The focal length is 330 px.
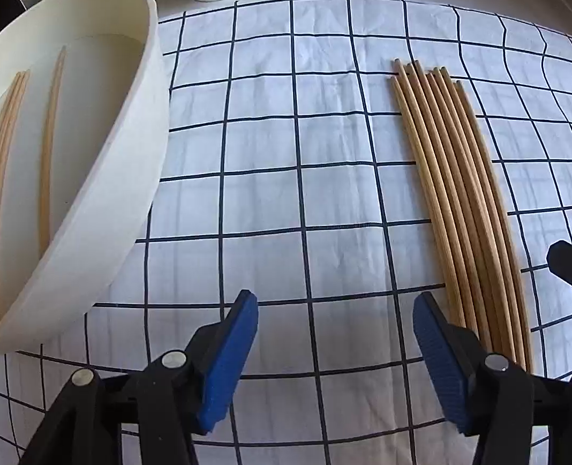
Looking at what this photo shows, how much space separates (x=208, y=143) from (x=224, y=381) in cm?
15.8

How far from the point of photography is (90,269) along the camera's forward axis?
134 mm

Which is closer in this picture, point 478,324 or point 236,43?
point 478,324

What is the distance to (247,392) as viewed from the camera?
0.158m

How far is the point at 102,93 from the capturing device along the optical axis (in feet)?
0.648

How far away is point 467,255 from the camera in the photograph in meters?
0.166

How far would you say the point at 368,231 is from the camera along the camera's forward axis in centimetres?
17.9

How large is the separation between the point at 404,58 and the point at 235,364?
239 millimetres

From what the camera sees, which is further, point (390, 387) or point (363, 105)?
point (363, 105)

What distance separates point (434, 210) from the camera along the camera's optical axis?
0.177 m

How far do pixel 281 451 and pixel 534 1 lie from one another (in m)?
0.542

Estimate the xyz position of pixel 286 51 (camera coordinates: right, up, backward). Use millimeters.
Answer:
(-4, 135, -220)

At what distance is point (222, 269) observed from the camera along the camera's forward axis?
17.9cm

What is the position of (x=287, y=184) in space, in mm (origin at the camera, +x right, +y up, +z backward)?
(1, 28, -191)

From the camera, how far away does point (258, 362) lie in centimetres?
16.2

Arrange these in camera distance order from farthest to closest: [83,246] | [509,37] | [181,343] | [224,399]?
[509,37] → [181,343] → [83,246] → [224,399]

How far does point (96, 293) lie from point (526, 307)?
24.6 cm

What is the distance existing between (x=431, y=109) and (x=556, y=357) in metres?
0.190

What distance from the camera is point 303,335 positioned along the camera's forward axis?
0.542 ft

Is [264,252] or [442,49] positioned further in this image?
[442,49]

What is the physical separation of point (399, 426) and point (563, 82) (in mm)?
330

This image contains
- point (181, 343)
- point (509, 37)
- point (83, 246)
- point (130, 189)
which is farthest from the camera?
point (509, 37)

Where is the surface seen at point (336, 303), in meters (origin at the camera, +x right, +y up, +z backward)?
(0.026, -0.038, -0.169)
